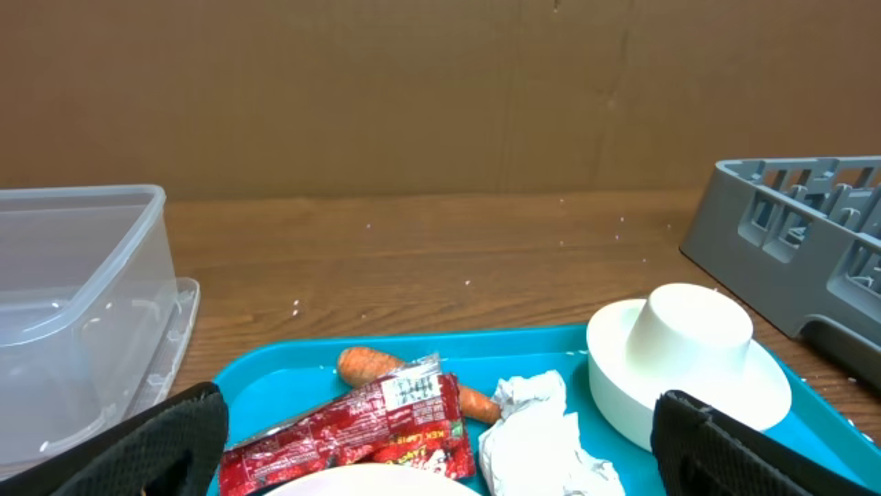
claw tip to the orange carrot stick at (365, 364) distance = 21.8 centimeters
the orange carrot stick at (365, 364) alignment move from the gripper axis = 5.1 centimeters to the left, 13.1 centimeters down
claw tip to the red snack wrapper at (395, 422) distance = 18.5 centimeters
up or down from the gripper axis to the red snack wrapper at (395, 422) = down
